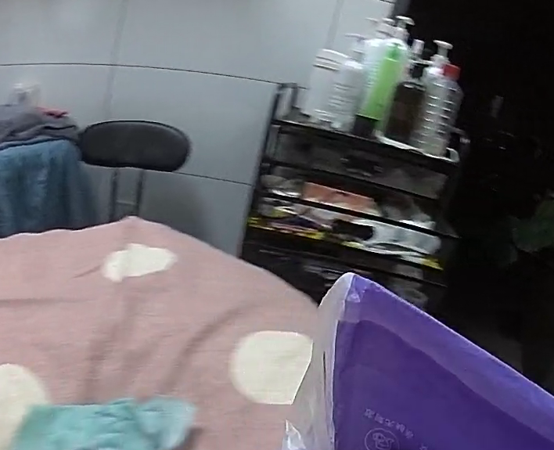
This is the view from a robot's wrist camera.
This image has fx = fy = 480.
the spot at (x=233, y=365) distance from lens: 12 in.
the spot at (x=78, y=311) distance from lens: 13 in.
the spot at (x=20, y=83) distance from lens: 53 in.
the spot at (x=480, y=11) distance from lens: 80 in.
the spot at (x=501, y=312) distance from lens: 97 in.
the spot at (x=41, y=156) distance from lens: 40 in.
